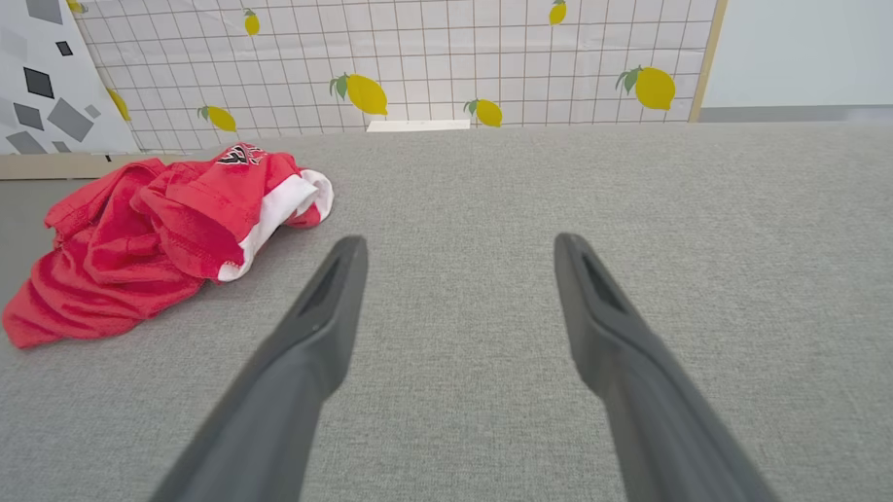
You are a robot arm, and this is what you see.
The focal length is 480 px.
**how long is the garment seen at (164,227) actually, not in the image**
~21.1 cm

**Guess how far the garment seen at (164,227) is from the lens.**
~29.2 cm

